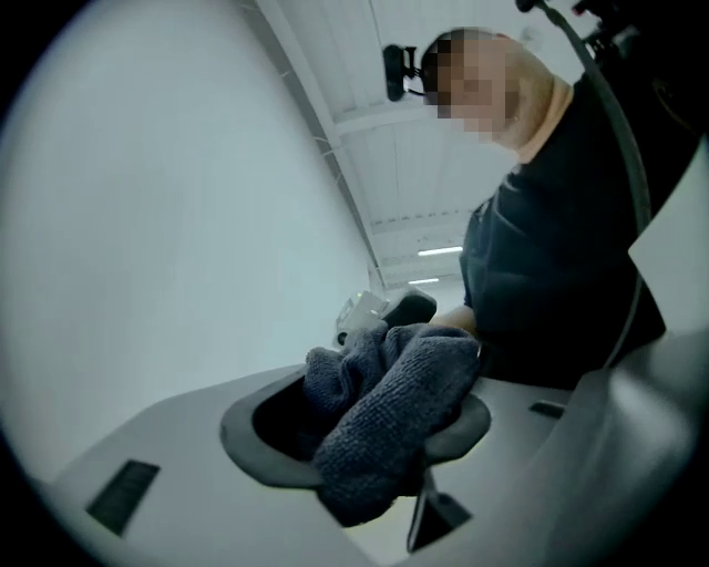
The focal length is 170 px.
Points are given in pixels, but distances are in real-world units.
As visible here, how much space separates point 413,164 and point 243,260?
203.1 centimetres

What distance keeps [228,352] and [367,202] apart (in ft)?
7.626

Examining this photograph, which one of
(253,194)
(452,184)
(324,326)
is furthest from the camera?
(452,184)

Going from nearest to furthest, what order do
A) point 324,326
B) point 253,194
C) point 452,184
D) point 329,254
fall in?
point 253,194
point 324,326
point 329,254
point 452,184

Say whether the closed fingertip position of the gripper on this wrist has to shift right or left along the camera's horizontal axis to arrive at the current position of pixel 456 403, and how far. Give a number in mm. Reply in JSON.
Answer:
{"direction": "right", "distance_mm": 37}

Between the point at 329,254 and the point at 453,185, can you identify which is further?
the point at 453,185

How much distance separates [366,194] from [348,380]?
2337 mm

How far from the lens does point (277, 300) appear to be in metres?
0.567

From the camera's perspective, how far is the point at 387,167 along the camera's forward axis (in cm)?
168.2

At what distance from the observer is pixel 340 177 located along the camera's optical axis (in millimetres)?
1654

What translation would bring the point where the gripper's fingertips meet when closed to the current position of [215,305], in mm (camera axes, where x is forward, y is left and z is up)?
(223, 342, -2)

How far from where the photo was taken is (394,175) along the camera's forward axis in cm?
179.3

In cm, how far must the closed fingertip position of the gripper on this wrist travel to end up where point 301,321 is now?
64.9

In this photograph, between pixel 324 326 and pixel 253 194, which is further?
pixel 324 326

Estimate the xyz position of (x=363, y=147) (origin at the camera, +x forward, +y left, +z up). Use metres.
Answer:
(1.430, -0.098, 1.373)

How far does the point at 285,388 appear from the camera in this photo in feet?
0.230

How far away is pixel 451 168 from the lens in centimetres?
163.7

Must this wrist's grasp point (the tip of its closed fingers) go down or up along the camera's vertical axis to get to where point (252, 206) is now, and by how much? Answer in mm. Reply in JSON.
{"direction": "up", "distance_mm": 309}

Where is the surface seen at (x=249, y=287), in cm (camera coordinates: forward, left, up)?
(45.0, 31.1, -1.5)

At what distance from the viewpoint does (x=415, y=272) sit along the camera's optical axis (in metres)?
4.235

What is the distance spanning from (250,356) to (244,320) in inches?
4.11

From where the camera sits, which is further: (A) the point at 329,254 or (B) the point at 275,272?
(A) the point at 329,254

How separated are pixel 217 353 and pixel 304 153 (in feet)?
3.895

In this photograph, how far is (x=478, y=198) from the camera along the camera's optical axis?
206.0 centimetres

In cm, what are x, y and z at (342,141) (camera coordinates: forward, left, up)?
(134.6, 11.2, 138.4)

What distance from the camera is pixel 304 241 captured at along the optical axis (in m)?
0.816

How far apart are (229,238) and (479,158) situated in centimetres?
249.6
